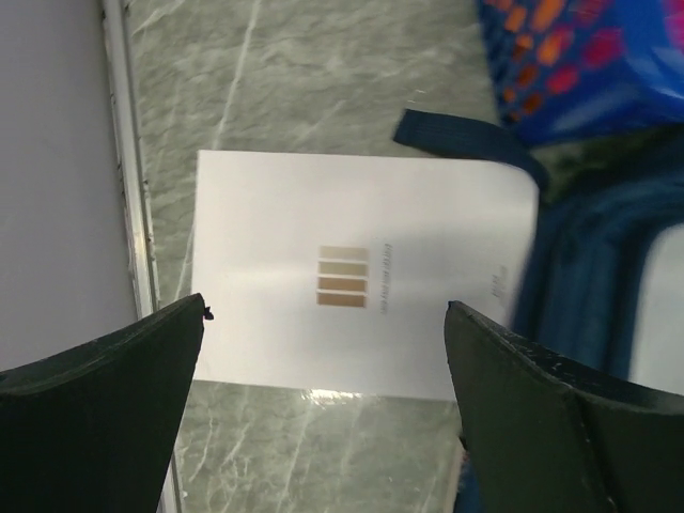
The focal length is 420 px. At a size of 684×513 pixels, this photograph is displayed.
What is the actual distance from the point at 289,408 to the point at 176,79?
26.8 centimetres

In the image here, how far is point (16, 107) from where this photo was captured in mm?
250

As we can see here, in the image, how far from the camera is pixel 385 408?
31.5 cm

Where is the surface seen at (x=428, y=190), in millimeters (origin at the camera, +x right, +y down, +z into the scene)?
(55, -43, 265)

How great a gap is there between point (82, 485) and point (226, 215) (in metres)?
0.212

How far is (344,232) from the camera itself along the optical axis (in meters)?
0.270

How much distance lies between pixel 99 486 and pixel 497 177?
25.1 centimetres

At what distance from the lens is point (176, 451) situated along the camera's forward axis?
0.330 metres

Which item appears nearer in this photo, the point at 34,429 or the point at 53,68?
the point at 34,429

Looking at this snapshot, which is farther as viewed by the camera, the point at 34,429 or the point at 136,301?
the point at 136,301

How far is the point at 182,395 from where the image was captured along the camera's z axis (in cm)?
12.8

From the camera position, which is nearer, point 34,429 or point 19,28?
point 34,429

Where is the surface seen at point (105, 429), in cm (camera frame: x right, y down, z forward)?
(-4.9, 3.6, 8.7)

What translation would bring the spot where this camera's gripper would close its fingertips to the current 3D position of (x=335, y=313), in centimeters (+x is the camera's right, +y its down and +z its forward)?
(0.2, 1.8, 12.3)

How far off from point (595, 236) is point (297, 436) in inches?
9.70

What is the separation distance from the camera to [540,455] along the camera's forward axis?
7.7 centimetres

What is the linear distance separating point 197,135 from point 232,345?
16.3 centimetres

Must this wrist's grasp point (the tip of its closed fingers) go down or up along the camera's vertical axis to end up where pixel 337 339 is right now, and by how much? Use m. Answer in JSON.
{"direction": "down", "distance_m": 0.034}

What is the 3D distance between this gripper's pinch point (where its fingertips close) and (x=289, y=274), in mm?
127

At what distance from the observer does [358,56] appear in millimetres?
308

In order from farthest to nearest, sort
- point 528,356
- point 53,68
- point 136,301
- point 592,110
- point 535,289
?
point 136,301 > point 53,68 > point 535,289 > point 592,110 > point 528,356

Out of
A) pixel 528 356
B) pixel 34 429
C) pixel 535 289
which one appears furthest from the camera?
pixel 535 289

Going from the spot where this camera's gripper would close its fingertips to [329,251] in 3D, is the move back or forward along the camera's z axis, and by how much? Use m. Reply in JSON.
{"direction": "forward", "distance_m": 0.122}

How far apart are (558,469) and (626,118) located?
16.5 cm

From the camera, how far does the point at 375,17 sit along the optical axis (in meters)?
0.306

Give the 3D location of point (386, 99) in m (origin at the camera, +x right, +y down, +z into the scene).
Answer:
(0.034, -0.117, 0.308)

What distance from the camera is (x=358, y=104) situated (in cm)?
30.9
